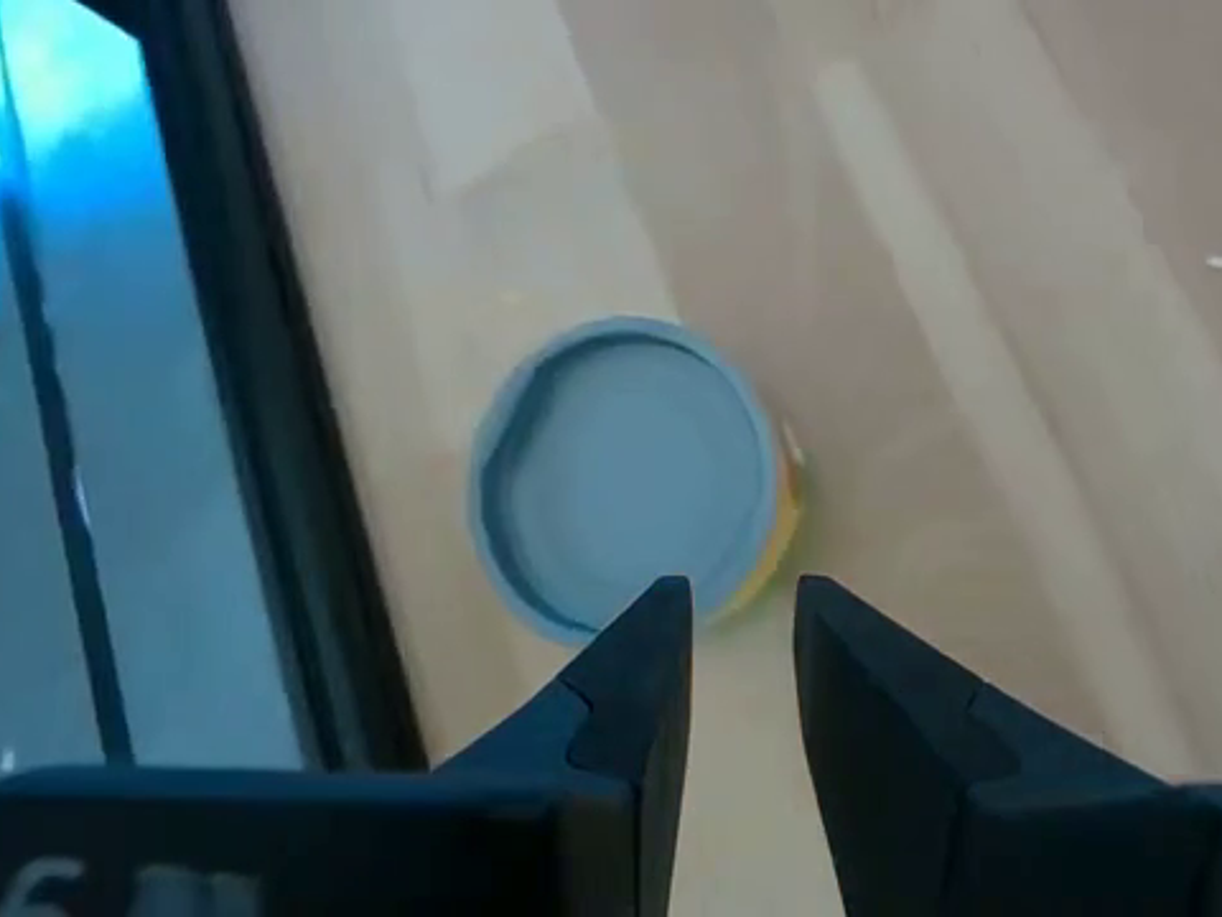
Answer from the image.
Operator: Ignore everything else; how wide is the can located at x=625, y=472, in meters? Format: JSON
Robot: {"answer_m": 0.063}
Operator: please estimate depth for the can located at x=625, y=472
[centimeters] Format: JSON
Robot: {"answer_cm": 16.3}
